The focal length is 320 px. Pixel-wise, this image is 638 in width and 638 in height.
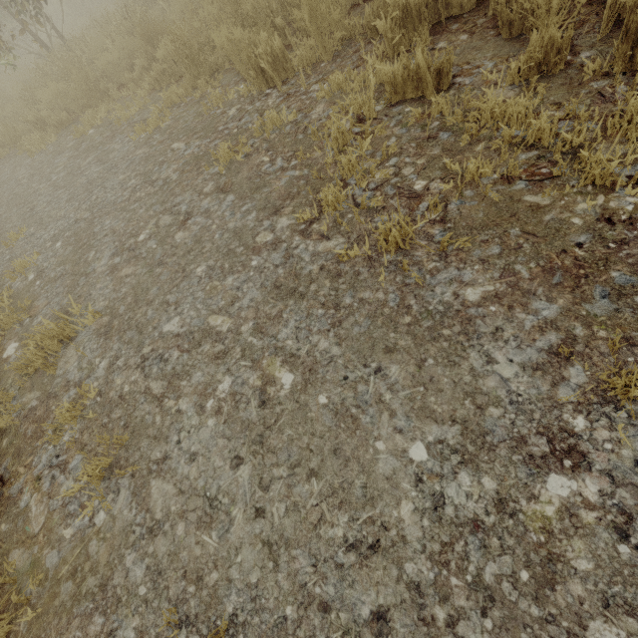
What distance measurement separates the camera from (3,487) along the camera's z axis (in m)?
2.00

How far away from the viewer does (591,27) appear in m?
2.38

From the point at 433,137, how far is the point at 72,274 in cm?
352

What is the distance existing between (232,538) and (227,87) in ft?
16.3

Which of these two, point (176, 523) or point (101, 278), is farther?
point (101, 278)

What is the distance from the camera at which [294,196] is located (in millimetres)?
2562

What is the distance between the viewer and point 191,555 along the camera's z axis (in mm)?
1407

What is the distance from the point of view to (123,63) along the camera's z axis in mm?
6785

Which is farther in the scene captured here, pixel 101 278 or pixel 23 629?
pixel 101 278

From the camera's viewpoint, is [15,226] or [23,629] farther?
[15,226]

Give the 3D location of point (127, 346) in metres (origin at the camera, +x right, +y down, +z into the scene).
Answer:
(-1.39, 0.20, 2.31)

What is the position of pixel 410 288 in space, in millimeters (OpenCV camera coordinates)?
(497, -166, 1739)

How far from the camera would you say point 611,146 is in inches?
69.8

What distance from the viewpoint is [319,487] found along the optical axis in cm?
137

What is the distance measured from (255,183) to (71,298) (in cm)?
187

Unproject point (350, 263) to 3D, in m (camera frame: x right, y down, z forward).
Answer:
(0.20, -0.34, 1.98)

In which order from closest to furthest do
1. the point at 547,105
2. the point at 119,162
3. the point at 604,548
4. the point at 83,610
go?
the point at 604,548, the point at 83,610, the point at 547,105, the point at 119,162

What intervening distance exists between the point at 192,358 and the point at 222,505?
0.90m

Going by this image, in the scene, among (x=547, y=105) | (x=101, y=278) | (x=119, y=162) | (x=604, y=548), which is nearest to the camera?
(x=604, y=548)

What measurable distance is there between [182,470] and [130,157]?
4.51 meters

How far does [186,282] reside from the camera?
8.07 ft

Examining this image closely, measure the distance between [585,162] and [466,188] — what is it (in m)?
0.59

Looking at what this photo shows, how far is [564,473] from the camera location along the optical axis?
44.3 inches
